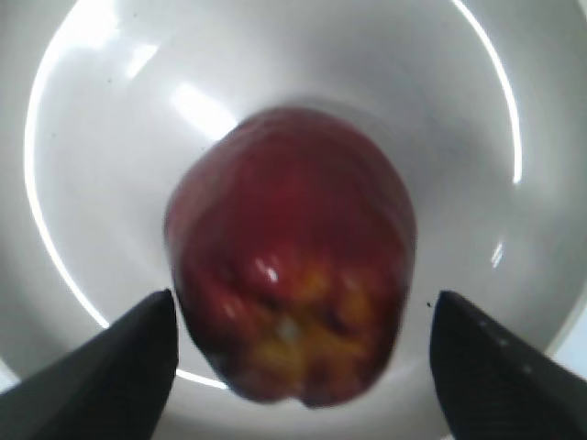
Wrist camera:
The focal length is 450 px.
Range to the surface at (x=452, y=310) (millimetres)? 107 millimetres
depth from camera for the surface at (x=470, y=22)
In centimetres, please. 14.5 centimetres
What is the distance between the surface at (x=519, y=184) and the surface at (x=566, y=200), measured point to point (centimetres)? 1.5 centimetres
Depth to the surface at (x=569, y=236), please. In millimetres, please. 144 millimetres
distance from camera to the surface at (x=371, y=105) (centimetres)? 15.3 centimetres
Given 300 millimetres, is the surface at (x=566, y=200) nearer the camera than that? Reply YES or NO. YES
